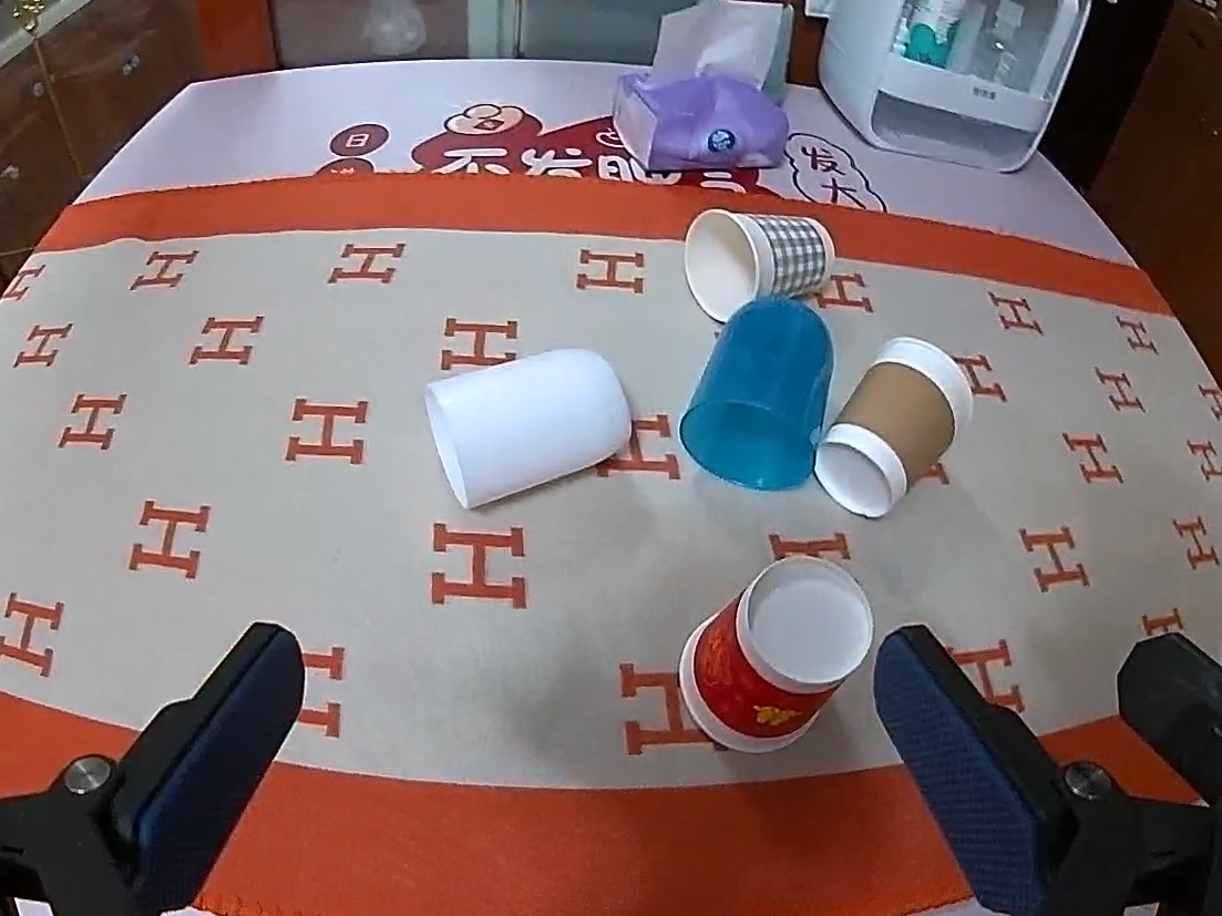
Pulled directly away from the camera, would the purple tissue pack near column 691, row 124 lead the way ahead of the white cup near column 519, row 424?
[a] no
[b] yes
[b]
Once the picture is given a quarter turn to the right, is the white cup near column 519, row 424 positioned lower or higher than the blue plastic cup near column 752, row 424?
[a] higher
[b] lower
[a]
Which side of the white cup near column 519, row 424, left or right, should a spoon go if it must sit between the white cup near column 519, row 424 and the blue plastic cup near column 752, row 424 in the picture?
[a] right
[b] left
[a]
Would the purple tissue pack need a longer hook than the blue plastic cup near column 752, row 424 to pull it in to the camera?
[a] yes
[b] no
[a]
